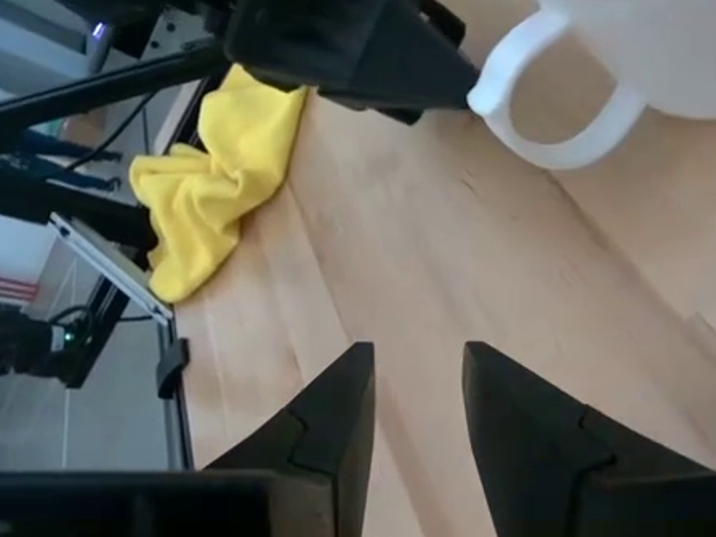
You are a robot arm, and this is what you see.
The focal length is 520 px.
If the robot grabbed at the view's centre and missed the white mug located at (713, 50), which way should the next attempt move, left or right? right
With pixel x increasing to the right, is the image centre's x minus the yellow cloth located at (197, 188)'s x-coordinate negative or positive? positive
